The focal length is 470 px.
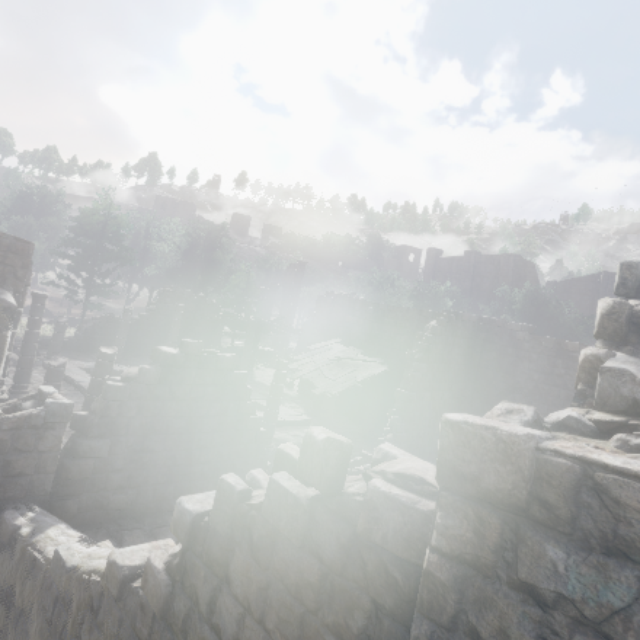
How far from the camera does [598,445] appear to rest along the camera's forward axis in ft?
9.53

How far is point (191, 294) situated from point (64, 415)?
25.1 m

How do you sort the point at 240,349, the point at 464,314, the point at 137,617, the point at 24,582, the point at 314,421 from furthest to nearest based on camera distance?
the point at 240,349 > the point at 314,421 > the point at 464,314 > the point at 24,582 > the point at 137,617

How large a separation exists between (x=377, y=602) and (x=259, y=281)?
214 feet

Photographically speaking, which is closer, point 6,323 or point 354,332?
point 6,323

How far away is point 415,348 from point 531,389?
5836 mm

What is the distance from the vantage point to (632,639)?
2191 millimetres

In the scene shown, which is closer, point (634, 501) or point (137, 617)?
point (634, 501)

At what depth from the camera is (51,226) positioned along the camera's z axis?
5504 cm

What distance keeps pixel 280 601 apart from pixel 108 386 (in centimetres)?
768

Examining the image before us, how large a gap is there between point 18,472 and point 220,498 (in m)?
6.56

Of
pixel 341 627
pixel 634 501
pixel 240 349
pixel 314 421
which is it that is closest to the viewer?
pixel 634 501

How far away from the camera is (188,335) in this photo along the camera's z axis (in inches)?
1350

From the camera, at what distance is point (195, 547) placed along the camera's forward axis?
490 cm

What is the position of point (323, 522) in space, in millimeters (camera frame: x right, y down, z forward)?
(23, 1537, 3806)

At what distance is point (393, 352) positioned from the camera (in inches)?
1054

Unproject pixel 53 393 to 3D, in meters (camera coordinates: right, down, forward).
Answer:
(-5.66, 1.50, 10.02)

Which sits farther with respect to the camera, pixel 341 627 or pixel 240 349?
pixel 240 349

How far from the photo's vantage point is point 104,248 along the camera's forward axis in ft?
121

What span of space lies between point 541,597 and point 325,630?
6.11ft

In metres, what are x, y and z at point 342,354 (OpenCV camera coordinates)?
(1.13, 1.62, 24.27)

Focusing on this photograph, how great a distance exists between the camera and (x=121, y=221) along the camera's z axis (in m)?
36.9

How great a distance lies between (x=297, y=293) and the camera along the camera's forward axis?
51.8 meters
